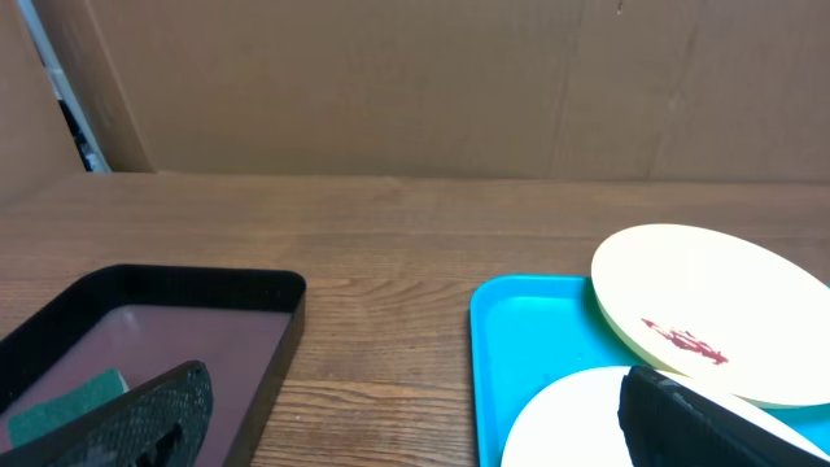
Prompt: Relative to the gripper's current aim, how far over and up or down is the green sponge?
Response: 20.8 centimeters to the left and 12.7 centimeters down.

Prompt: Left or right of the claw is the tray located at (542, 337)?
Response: The tray located at (542, 337)? right.

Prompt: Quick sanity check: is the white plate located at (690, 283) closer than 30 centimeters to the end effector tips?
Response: no

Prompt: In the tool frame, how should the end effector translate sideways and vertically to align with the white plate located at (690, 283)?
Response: You'd move 24.6 centimeters to the right and 13.2 centimeters down.

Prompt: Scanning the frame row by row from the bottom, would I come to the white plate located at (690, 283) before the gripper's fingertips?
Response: No.

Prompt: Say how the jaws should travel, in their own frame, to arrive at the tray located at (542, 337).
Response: Using the gripper's own axes, the move from the fingertips to the tray located at (542, 337) is 10.0 centimeters to the right, 14.8 centimeters down and 19.4 centimeters forward.

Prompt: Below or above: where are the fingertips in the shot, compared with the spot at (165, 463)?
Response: The fingertips appear above the spot at (165, 463) in the shot.

